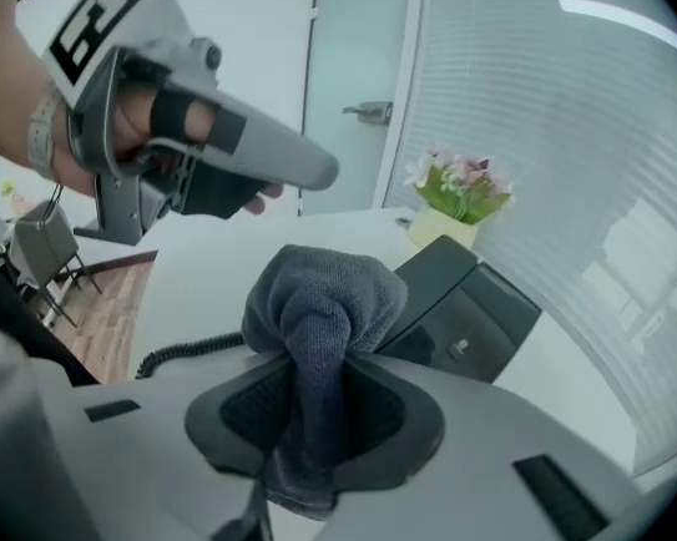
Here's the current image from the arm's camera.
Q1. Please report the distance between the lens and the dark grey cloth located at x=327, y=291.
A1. Approximately 0.097 metres.

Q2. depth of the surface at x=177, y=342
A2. Maybe 0.142 metres.

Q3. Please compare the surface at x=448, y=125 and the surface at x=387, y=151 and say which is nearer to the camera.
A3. The surface at x=448, y=125, I think.

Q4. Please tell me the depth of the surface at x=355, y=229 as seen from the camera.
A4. 0.376 metres, roughly.

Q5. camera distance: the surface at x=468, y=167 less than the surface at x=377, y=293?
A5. No.

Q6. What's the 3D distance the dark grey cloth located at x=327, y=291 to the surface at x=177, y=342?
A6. Straight line: 0.168 metres.

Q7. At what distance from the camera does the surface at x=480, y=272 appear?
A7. Around 0.146 metres.

